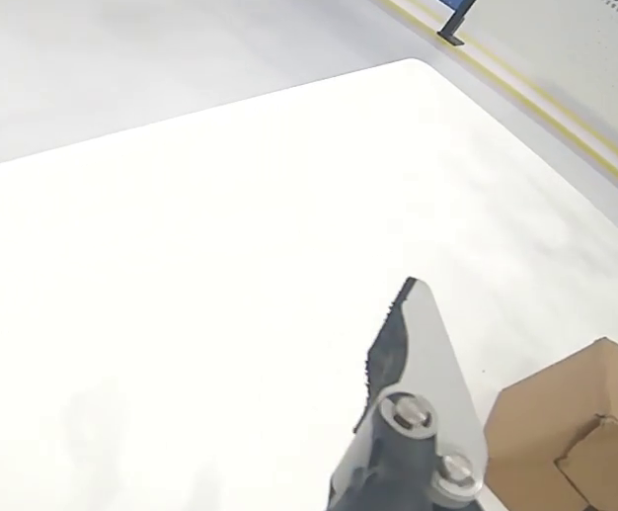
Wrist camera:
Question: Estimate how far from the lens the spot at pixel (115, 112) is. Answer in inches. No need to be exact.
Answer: approximately 51in

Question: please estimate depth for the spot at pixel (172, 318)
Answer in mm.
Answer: approximately 273mm

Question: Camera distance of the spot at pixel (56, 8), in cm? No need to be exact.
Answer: approximately 147cm

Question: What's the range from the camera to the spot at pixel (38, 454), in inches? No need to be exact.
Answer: approximately 7in

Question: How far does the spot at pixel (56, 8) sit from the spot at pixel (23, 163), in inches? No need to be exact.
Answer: approximately 63in

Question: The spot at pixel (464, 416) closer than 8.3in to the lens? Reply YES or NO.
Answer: YES

